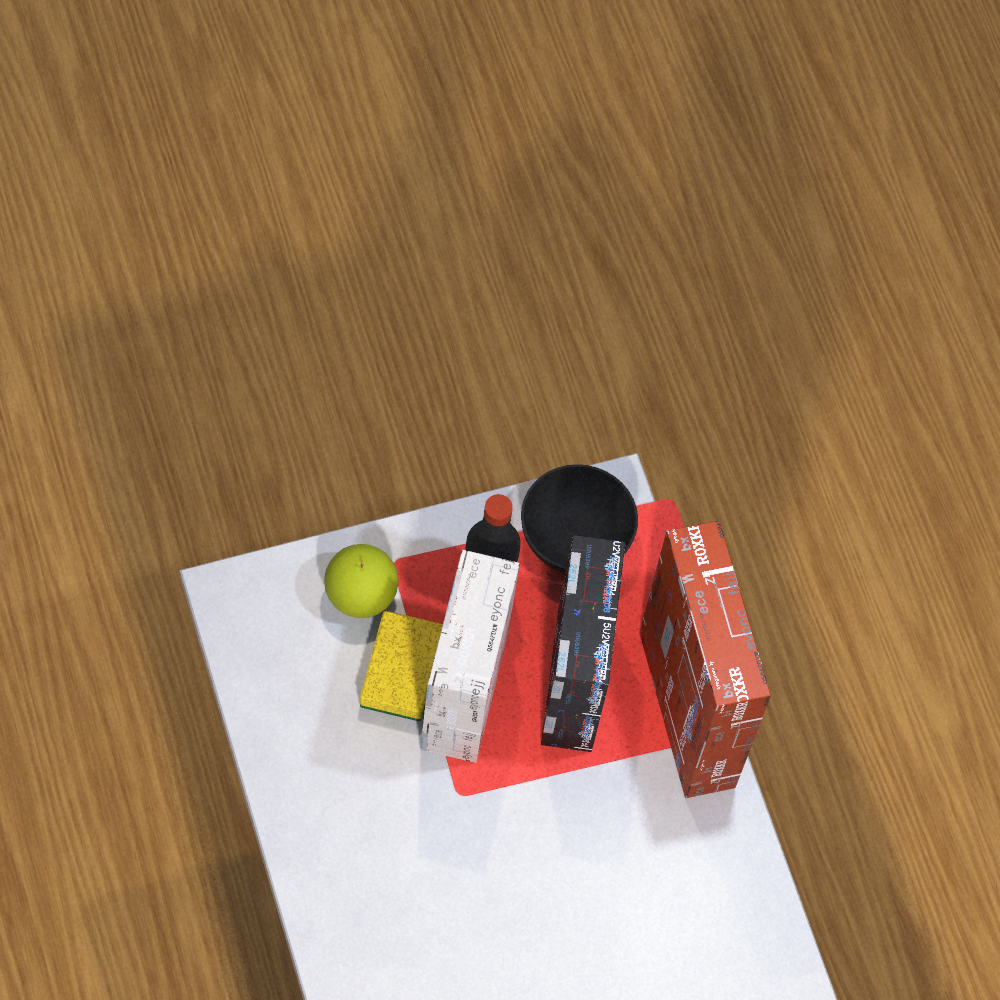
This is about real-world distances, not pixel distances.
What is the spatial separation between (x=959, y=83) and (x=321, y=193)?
968mm

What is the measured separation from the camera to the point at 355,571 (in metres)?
3.40

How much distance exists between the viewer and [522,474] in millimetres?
4219

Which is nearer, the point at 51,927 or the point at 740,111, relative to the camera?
the point at 51,927

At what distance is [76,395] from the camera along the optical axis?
4.23 metres

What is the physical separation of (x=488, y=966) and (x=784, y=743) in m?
0.89

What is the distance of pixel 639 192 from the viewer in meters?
4.43

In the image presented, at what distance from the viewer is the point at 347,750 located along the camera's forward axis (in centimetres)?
339.3

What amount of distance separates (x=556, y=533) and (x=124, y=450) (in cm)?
90.1

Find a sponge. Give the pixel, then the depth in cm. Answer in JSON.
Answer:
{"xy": [400, 666], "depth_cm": 340.5}

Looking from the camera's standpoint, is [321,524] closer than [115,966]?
No

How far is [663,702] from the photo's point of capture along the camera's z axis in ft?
11.19

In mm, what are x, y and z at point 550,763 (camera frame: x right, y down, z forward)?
(56, 293, 3399)

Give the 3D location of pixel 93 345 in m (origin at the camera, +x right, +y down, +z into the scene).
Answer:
(-0.567, -0.216, 4.264)

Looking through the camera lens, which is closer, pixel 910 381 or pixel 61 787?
pixel 61 787

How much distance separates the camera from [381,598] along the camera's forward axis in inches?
134.31

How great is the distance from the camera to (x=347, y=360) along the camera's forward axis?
4278 millimetres

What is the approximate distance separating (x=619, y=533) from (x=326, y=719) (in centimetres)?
40.2
